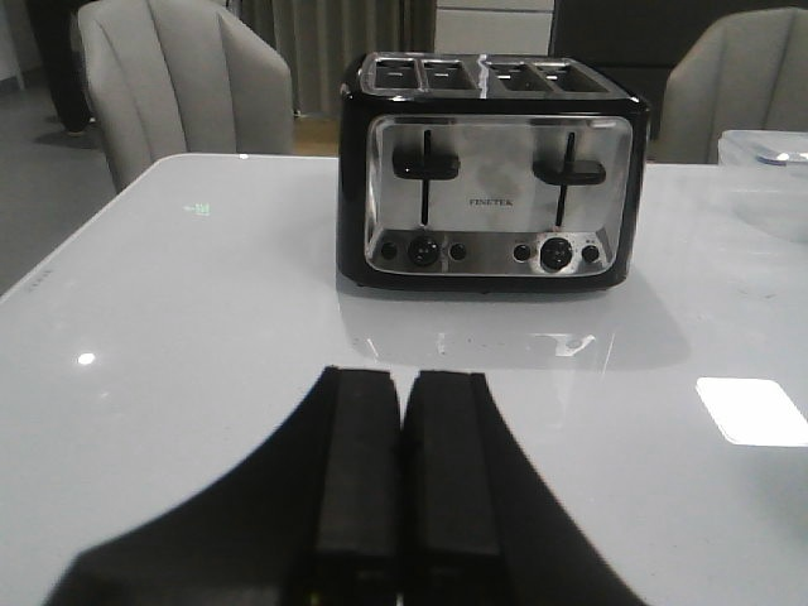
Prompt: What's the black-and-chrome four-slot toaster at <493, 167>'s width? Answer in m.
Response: 0.248

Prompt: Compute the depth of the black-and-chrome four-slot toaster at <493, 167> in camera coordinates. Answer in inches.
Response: 19.8

